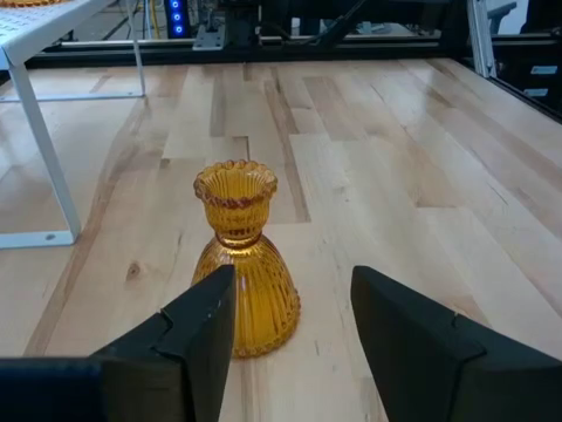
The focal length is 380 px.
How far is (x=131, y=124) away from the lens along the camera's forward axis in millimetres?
441

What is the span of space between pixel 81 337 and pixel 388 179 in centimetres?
27.5

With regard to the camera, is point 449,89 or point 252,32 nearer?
point 449,89

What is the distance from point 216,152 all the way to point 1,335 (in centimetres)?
24.3

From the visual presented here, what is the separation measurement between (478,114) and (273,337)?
420 mm

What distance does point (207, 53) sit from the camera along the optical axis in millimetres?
637

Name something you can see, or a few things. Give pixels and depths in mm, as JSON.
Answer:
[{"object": "holder", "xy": [246, 276], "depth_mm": 187}]

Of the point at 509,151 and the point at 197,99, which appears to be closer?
the point at 509,151

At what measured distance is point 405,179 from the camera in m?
0.35

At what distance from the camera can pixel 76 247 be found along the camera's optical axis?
26.7cm

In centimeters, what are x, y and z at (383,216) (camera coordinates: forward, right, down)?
(30.7, 8.1, 0.4)

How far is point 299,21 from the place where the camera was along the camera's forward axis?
680 millimetres

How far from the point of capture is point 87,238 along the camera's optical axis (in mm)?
276

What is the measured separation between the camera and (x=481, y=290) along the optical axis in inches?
9.66

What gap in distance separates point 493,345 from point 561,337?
0.20 meters

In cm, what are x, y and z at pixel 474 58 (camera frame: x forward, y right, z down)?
(60.3, 30.0, -23.7)

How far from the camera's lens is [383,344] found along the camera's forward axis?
0.283ft
